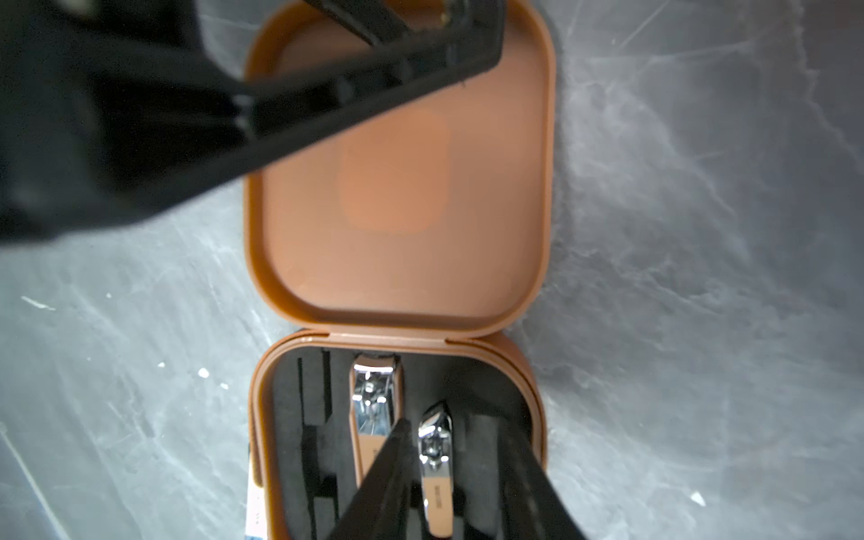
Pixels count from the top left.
remaining fingertip advance to the brown case @ (397, 299): 0.026 m
gripper line to the brown case @ (397, 299), vertical (wrist cam): 0.032 m up
the brown case @ (397, 299) lateral side vs the fingertips: left
